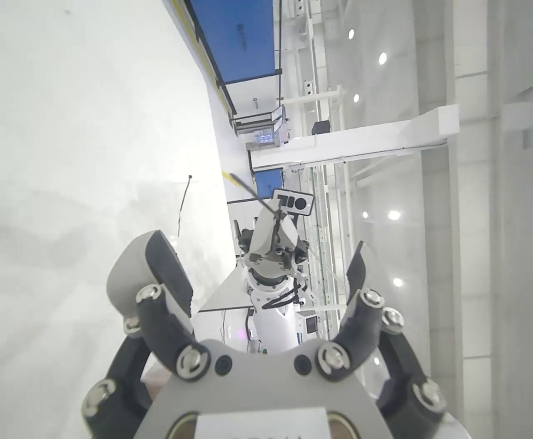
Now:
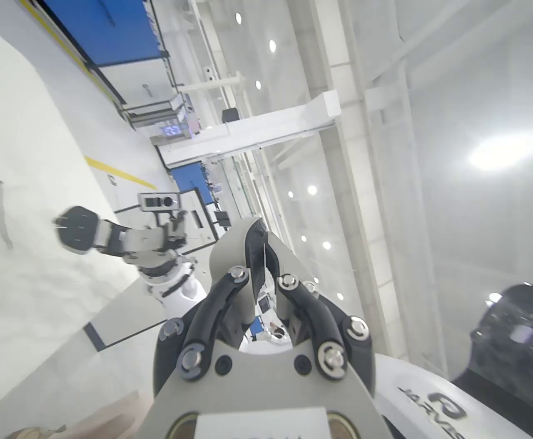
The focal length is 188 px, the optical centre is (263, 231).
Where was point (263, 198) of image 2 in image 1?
[333, 213]
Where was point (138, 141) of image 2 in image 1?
[238, 145]
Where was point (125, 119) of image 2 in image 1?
[233, 127]
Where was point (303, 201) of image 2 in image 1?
[378, 225]
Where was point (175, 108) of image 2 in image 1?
[273, 119]
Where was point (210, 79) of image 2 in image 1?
[308, 93]
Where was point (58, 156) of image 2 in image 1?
[205, 154]
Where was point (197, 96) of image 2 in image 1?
[292, 108]
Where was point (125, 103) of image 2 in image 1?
[235, 113]
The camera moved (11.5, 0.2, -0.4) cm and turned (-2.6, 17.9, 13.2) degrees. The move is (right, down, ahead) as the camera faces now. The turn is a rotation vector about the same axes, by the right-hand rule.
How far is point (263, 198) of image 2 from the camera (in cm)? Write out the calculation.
In image 1: (333, 213)
Lens distortion: small
With the camera's turn undone = (333, 213) rotated by (2.6, -17.9, -13.2) degrees = (266, 197)
Disparity in x = 266 - 263 = 3 px, too small to triangulate
Estimated depth ≈ 560.2 cm
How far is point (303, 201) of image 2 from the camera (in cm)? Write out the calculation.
In image 1: (378, 225)
Lens distortion: small
With the camera's turn undone = (378, 225) rotated by (2.6, -17.9, -13.2) degrees = (304, 201)
Disparity in x = 304 - 303 = 1 px, too small to triangulate
Estimated depth ≈ 465.3 cm
